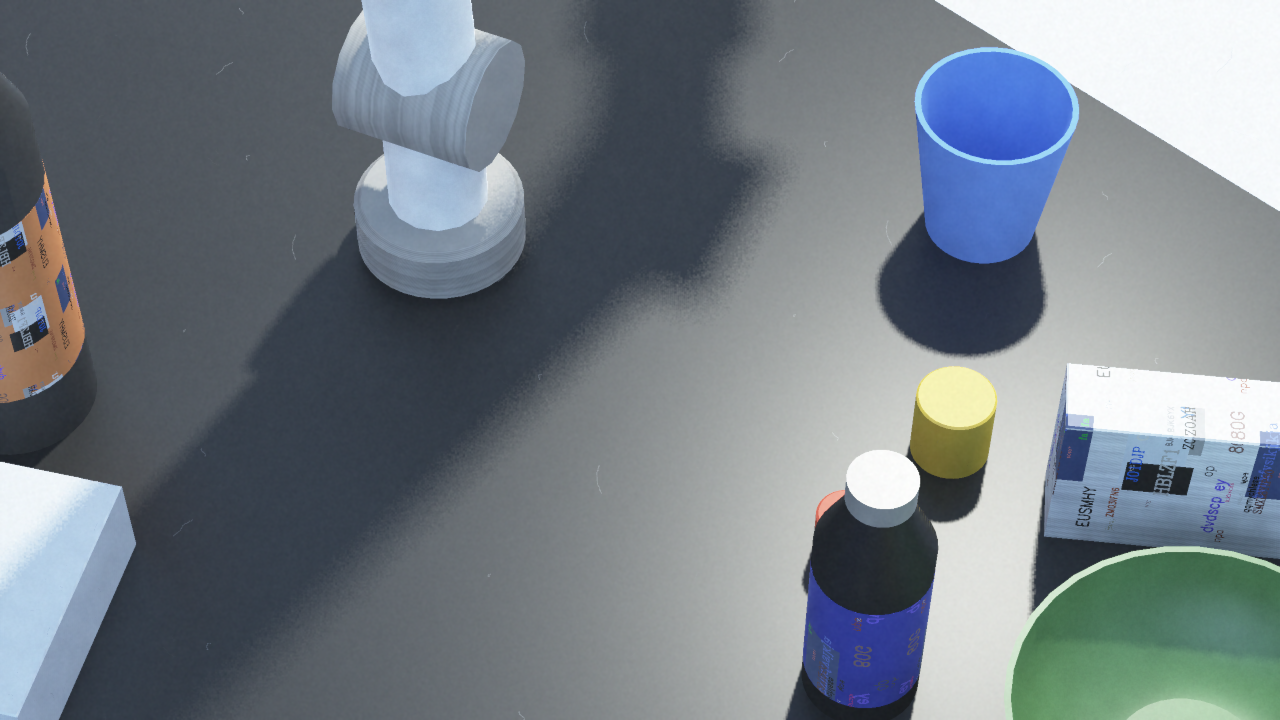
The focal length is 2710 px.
* **depth at the cylinder at pixel (953, 422):** 1.26 metres
* **3D dist the bottle at pixel (869, 593) to the cup at pixel (991, 125):** 0.35 metres
* **depth to the bottle at pixel (869, 593):** 1.12 metres
* **camera-to-cup at pixel (991, 125) distance:** 1.38 metres
* **line length the cylinder at pixel (953, 422) to the point at (591, 467):** 0.17 metres
* **dist the point at (1068, 98) to the point at (521, 206):** 0.28 metres
